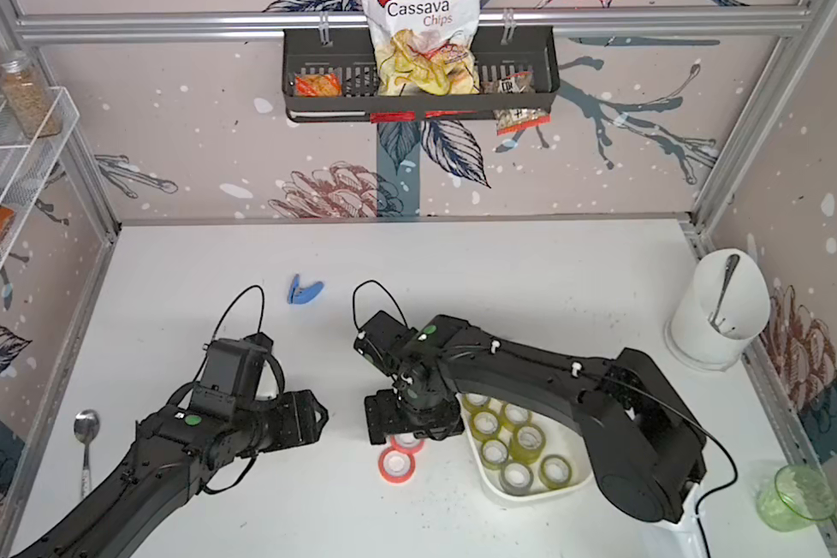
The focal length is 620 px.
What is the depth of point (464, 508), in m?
0.87
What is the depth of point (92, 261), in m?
1.22
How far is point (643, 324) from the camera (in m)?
1.07
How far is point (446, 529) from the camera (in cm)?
85.2
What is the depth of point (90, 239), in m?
1.23
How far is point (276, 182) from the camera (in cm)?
122.1
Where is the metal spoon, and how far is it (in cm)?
(87, 423), 93.3 cm
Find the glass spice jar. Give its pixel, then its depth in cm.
(34, 106), 86.7 cm
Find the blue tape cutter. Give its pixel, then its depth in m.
(299, 294), 1.094 m
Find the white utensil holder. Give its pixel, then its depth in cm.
(726, 305), 96.8 cm
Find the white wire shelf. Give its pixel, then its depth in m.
(26, 126), 0.882 m
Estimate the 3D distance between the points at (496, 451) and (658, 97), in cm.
68.3
